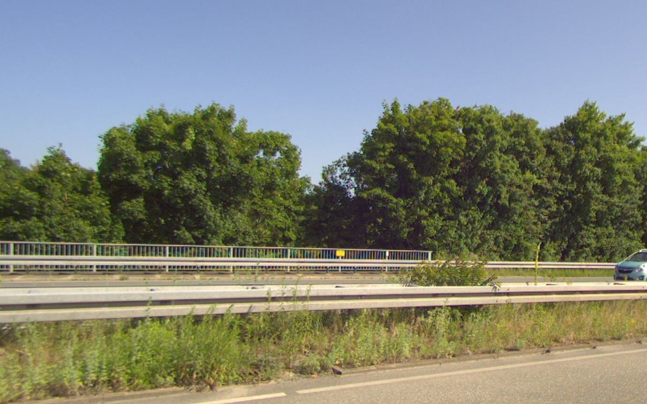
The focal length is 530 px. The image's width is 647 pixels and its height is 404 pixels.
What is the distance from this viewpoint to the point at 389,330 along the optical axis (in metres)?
8.15

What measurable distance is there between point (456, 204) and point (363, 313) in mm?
26036

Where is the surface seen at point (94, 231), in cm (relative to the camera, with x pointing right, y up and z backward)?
(-912, -121, -2274)

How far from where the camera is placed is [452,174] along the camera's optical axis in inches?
1375

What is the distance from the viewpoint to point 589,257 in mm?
32685

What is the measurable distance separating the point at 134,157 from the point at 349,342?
18.1 meters

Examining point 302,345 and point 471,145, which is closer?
point 302,345

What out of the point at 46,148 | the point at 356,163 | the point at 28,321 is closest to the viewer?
the point at 28,321

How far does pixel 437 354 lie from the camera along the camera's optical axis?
278 inches

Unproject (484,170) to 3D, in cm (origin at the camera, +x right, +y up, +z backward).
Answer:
(896, 172, -2869)

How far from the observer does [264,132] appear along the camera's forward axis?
92.4 feet

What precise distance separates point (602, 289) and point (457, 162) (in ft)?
69.6

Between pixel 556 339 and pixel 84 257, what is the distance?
53.1ft

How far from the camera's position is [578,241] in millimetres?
32158

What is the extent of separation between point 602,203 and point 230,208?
23.3m

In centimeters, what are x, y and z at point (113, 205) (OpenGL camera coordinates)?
(-1000, -27, -2718)

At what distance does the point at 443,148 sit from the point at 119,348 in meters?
23.4

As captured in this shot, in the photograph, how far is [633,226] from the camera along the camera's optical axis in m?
36.0

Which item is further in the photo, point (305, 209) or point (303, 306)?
point (305, 209)

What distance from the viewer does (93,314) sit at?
20.7ft

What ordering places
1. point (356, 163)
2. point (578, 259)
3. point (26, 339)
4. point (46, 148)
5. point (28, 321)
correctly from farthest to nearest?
point (578, 259) → point (356, 163) → point (46, 148) → point (26, 339) → point (28, 321)

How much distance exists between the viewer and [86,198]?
23.0m

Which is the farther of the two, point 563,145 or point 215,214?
point 563,145
